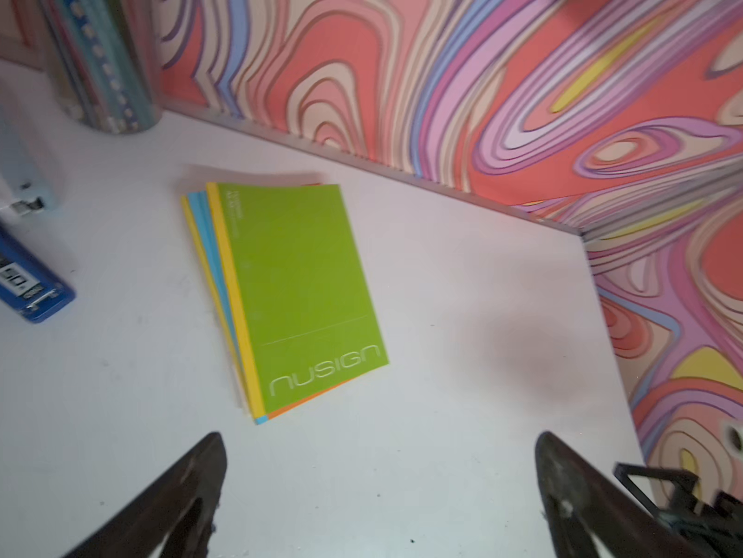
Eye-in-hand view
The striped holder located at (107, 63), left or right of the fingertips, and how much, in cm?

Close to 22.0 cm left.

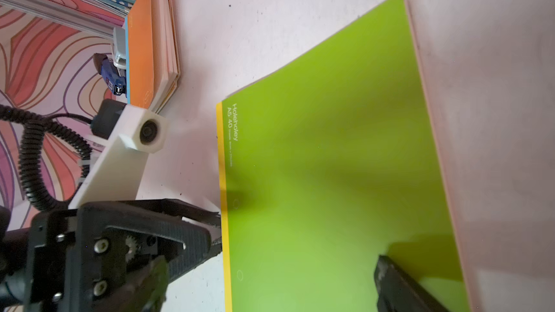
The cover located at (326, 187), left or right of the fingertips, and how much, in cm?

Close to 2.8 cm right.

